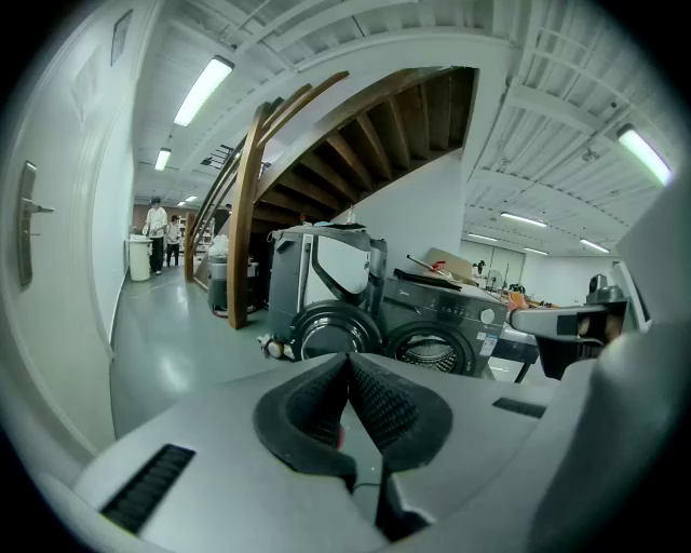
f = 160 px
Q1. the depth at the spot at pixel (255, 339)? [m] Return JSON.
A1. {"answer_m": 1.48}

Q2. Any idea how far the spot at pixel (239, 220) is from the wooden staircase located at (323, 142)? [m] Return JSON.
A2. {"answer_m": 1.06}

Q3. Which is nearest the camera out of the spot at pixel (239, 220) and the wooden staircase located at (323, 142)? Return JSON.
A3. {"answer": "wooden staircase located at (323, 142)"}

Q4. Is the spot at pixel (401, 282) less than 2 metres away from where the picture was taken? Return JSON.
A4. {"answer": true}

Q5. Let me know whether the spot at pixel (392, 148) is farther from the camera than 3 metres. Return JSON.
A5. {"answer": false}

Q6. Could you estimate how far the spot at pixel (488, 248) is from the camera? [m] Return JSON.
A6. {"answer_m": 4.91}

